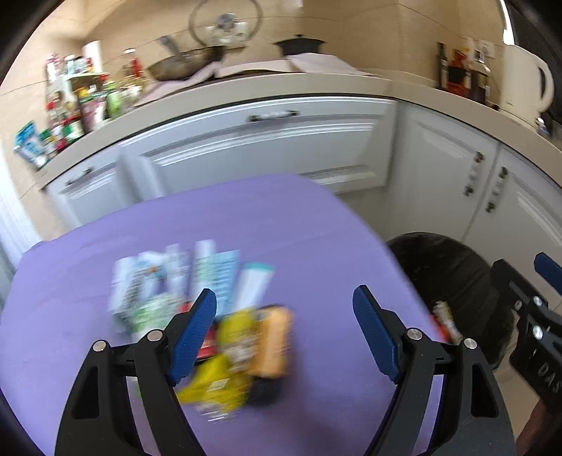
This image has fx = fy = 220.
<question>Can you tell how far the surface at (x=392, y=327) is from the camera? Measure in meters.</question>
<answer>0.076 meters</answer>
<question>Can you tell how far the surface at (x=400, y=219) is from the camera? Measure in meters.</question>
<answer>0.705 meters</answer>
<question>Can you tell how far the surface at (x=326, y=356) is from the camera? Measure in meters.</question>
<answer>0.136 meters</answer>
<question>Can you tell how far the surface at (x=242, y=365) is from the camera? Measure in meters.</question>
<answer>0.118 meters</answer>
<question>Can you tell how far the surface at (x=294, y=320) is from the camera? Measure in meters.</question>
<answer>0.161 meters</answer>
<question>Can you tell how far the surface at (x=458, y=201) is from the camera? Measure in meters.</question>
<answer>0.429 meters</answer>
